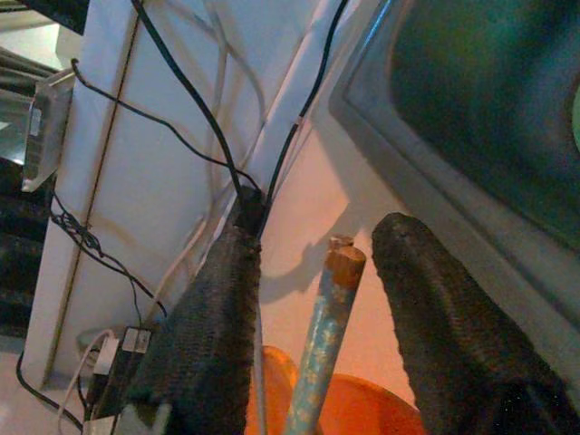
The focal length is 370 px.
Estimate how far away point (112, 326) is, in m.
0.580
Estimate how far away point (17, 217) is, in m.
0.504
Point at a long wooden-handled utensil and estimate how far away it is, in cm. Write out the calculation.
Position in the image: (324, 344)
Edge pixels: (308, 333), (342, 342)
Span in the image = √((342 − 308)² + (342 − 333)²) = 35 px
Physical span ≈ 1.0 cm
Distance from the camera = focal length × physical span / span in the image = 370 × 1.0 / 35 = 10.6 cm
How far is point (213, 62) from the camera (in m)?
0.381
